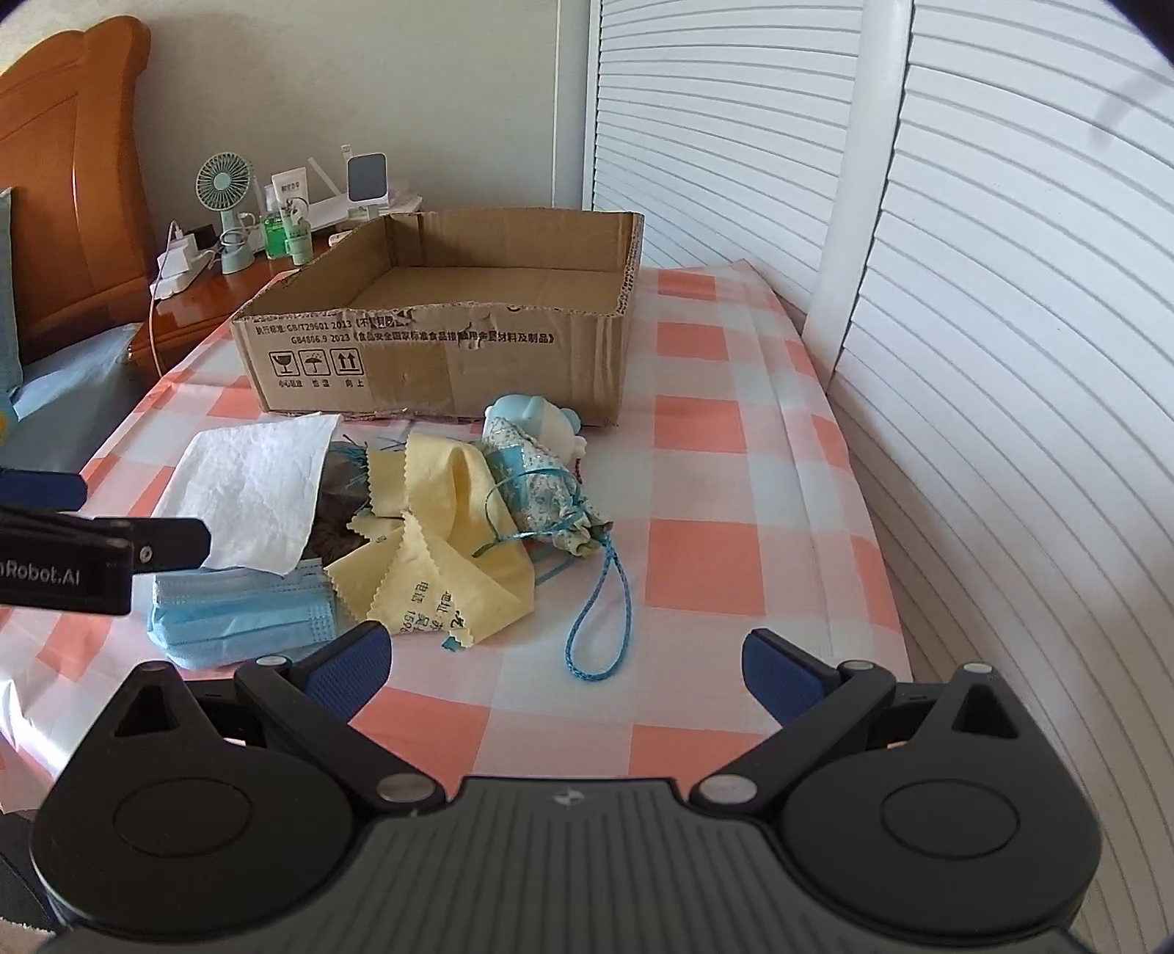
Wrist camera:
Turning the picture 90 degrees clockwise into portrait, which half would hold the blue face mask, the top or bottom? -> top
If the photo were mistakenly rotated 180 degrees and then flipped left-to-right, which side of centre would the blue face mask be on, right or left? -> left
